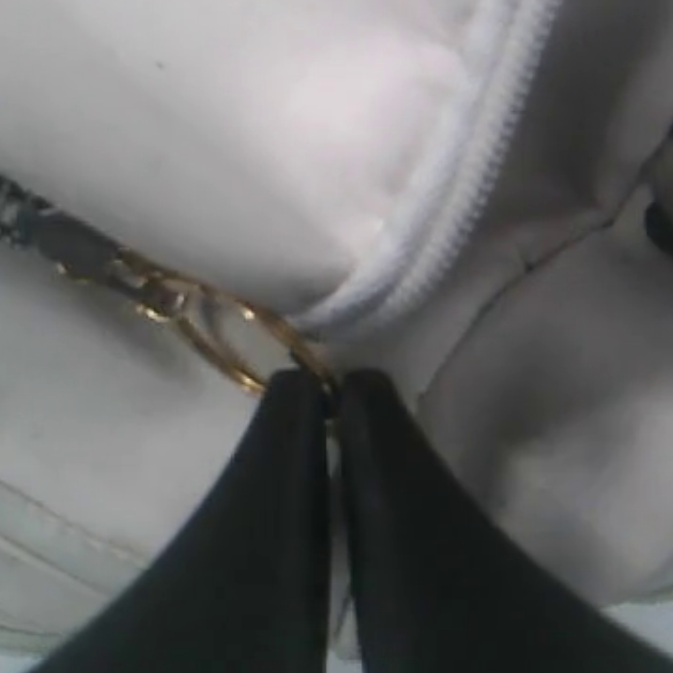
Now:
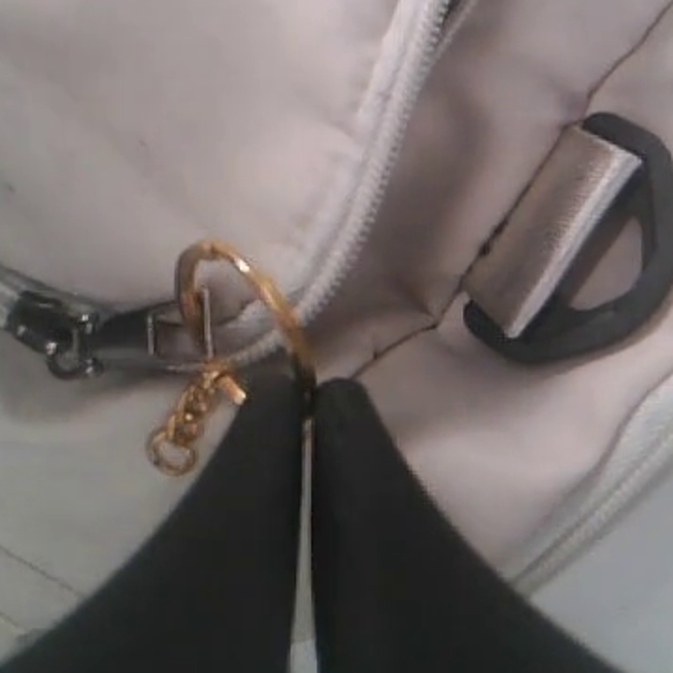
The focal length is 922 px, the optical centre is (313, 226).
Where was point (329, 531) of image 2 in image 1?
on the gripper
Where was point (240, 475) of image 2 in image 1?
on the gripper
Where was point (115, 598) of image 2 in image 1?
on the gripper
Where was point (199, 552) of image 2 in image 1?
on the gripper
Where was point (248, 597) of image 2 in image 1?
on the gripper
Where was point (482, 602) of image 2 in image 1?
on the gripper
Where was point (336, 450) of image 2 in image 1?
on the gripper
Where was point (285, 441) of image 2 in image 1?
on the gripper
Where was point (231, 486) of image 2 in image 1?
on the gripper
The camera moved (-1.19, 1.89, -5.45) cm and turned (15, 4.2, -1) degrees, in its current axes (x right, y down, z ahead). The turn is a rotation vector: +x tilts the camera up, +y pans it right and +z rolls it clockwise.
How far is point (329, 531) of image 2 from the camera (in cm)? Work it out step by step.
Same point in image 1: it moves with the camera, so can't triangulate
Depth ~ 9.6 cm
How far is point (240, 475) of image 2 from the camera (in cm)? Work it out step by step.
Same point in image 1: it moves with the camera, so can't triangulate
Depth ~ 9.4 cm
